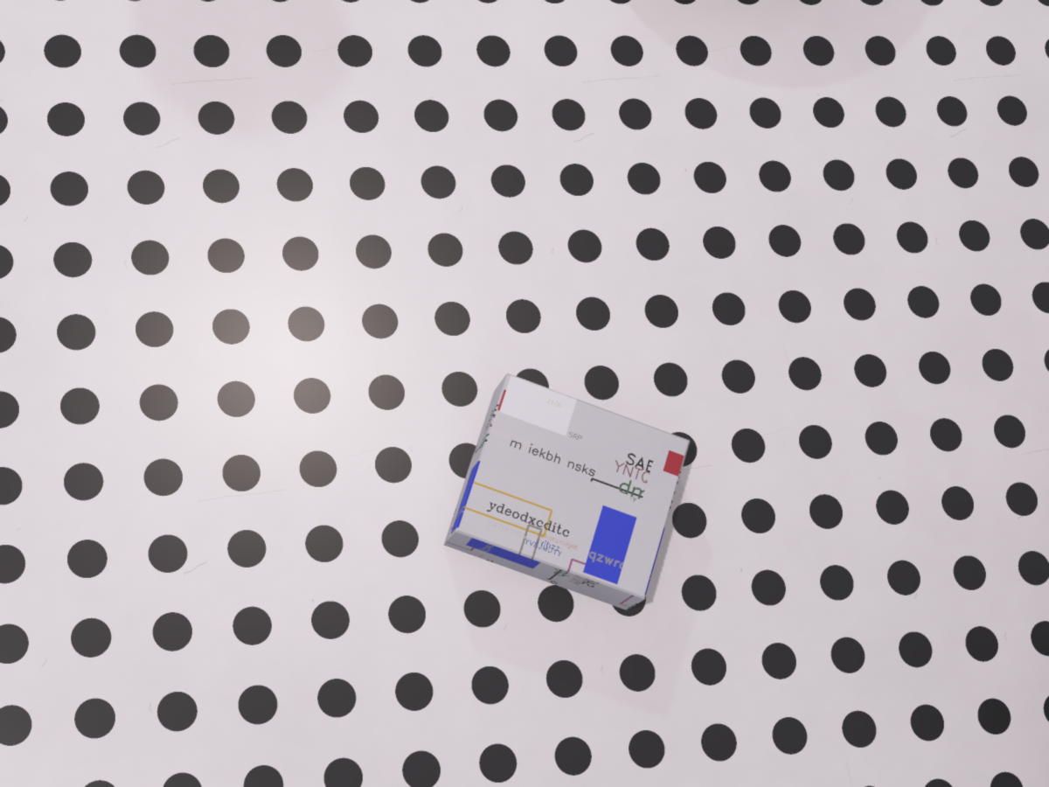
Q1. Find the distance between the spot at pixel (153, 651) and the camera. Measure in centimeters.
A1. 74.8 cm

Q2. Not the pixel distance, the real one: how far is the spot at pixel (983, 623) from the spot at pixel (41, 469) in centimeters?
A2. 41.2 cm

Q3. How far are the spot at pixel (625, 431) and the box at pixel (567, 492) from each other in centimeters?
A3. 3.7 cm

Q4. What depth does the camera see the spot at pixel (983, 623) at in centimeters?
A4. 83.1 cm

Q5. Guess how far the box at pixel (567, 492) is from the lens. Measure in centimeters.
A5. 77.5 cm

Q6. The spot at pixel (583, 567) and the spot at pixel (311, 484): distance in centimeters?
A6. 11.8 cm

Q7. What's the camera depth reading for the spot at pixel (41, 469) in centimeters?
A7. 75.9 cm

